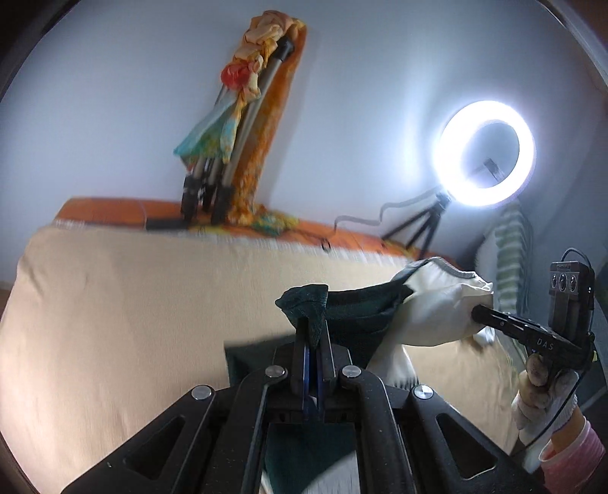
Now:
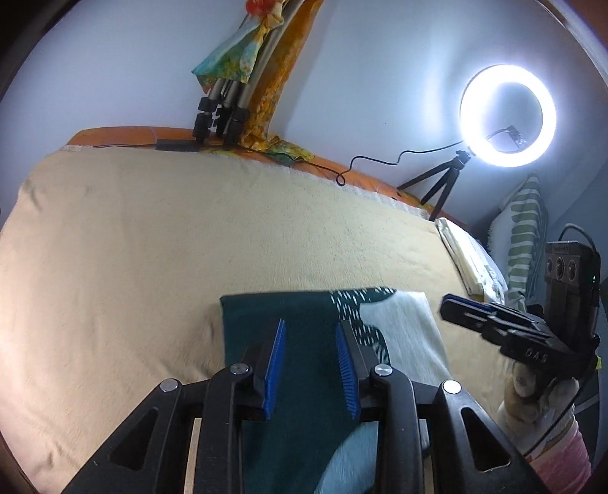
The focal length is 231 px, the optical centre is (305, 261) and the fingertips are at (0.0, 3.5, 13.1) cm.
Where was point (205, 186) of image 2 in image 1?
[199, 275]
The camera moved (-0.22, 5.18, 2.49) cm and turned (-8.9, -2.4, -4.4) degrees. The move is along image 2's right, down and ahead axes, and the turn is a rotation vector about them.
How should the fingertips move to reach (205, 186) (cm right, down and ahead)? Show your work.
In image 1: (199, 275)
Lens distortion: too large to triangulate
Depth ≈ 23.5 cm
Right of the camera ≈ -11.4 cm
Down from the camera ≈ -8.5 cm
Offset = (right, down, depth) - fingertips = (-11.4, -8.5, 23.5) - (0.0, 3.5, 13.1) = (-11.4, -12.0, 10.4) cm
Would closing now pinch that exact spot? no
